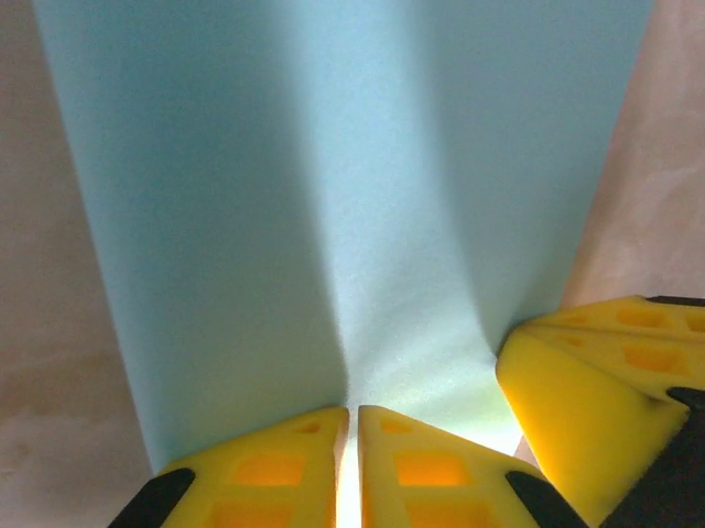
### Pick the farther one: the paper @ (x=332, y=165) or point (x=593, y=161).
point (x=593, y=161)

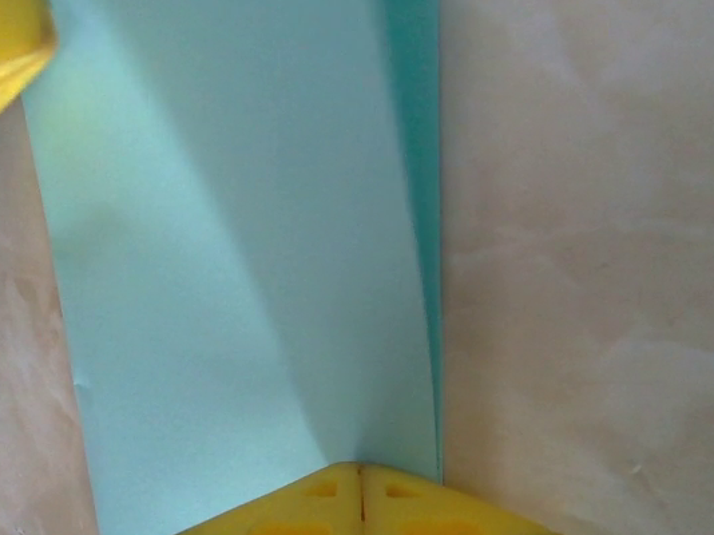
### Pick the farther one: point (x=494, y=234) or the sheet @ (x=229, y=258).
the sheet @ (x=229, y=258)

